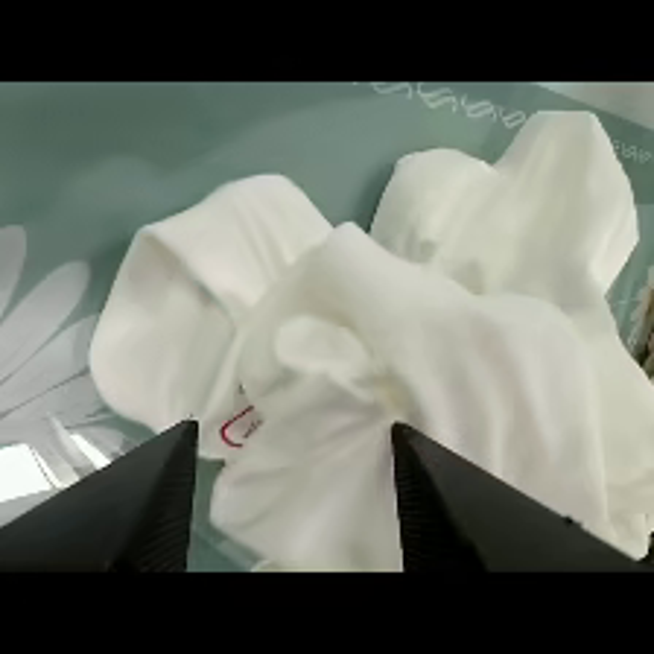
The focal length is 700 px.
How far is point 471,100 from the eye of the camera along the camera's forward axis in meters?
0.313

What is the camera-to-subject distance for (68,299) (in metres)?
0.197

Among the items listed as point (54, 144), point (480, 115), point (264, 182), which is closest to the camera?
point (54, 144)

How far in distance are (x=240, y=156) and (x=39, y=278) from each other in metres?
0.077

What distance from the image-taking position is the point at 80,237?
194 mm

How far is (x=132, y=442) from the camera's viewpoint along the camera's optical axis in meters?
0.229

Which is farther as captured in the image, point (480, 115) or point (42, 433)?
point (480, 115)

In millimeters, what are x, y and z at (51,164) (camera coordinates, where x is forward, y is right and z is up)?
(181, -66, 45)

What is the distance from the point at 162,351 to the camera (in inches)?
8.74

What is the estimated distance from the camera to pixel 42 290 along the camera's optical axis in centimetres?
19.0

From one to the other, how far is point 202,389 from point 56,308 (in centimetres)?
5.2

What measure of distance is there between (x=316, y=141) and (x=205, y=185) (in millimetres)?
51

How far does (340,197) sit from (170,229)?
0.083 meters

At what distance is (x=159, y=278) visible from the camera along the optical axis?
21.6 cm

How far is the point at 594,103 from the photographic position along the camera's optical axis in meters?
0.398

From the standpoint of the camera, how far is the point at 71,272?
195 millimetres

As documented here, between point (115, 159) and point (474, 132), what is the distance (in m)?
0.189

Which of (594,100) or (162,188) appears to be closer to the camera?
(162,188)

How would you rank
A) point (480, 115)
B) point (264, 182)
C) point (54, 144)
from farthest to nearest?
point (480, 115), point (264, 182), point (54, 144)

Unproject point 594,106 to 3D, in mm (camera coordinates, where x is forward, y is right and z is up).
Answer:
(398, 164, 132)

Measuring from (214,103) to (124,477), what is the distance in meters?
0.152

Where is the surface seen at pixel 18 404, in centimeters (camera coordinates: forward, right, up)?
(19.5, -8.0, -1.8)
